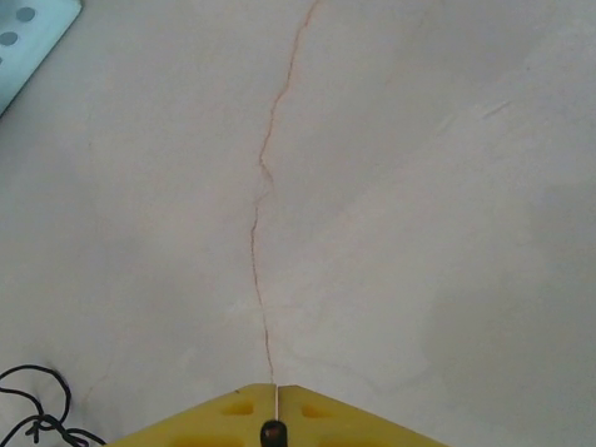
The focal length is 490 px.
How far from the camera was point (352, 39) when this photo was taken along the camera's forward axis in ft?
0.510

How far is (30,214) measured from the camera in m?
0.235

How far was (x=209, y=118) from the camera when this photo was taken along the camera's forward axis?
18.2 cm

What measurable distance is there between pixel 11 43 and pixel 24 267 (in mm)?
106

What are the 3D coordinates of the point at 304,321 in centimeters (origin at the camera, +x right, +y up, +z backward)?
(0.2, -3.2, -16.3)

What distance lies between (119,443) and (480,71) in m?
0.126

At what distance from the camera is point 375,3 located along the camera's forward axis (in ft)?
0.499

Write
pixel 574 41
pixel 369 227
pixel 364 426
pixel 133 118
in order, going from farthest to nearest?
pixel 133 118, pixel 369 227, pixel 574 41, pixel 364 426

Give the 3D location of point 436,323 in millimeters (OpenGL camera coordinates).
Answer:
(39, -29, -142)

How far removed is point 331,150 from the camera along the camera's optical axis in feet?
0.520

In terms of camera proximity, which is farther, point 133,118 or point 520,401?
point 133,118

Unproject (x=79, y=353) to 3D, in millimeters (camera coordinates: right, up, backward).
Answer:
(-99, -59, -217)

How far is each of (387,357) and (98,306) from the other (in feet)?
0.427

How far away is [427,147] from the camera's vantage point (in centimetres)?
14.4

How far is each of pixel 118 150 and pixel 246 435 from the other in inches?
6.43

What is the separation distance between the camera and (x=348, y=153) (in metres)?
0.156

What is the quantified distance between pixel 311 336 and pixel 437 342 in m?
0.041

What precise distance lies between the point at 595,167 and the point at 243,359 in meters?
0.122

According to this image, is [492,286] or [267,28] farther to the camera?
[267,28]

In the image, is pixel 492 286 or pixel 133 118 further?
pixel 133 118

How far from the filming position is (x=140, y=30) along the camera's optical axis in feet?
0.655

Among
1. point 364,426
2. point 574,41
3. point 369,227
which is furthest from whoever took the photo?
point 369,227

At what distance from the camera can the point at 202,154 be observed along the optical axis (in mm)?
184
